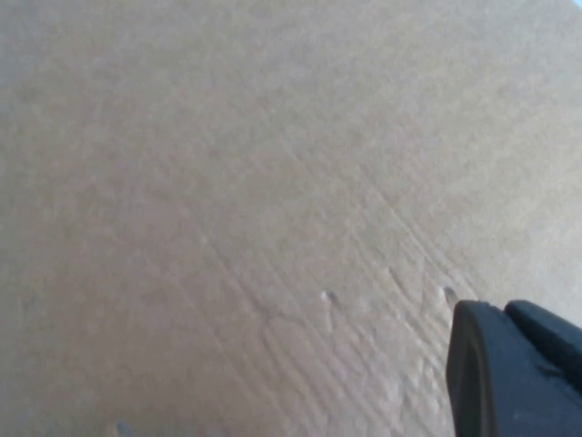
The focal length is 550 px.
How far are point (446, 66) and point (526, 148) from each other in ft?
0.169

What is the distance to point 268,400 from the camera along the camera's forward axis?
16.4cm

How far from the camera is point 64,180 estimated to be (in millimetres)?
191

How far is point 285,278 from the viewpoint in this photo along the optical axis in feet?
0.602

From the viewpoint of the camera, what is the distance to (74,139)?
20.0 centimetres

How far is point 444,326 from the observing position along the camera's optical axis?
0.603 ft

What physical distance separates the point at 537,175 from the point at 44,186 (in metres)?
0.185

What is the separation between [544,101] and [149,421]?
0.205 meters

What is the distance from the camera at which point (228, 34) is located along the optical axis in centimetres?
23.8

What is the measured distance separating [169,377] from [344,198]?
87 mm

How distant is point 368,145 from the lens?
218mm

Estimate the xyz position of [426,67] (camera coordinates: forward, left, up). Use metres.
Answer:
(0.244, -0.058, 0.069)

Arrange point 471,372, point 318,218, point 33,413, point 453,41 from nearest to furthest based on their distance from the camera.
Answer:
point 471,372 → point 33,413 → point 318,218 → point 453,41

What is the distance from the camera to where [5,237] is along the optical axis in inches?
7.01

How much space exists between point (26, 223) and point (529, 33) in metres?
0.234

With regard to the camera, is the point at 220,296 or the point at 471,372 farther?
the point at 220,296

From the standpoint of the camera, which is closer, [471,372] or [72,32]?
[471,372]

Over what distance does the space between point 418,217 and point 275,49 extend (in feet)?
0.316

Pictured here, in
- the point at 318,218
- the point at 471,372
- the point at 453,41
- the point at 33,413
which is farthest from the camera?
the point at 453,41

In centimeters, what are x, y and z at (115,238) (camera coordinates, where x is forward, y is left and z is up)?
(18.3, 5.8, -0.5)

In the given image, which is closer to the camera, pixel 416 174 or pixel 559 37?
pixel 416 174

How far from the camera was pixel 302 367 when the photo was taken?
17.0cm

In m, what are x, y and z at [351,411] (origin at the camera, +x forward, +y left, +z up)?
(0.166, -0.017, -0.056)
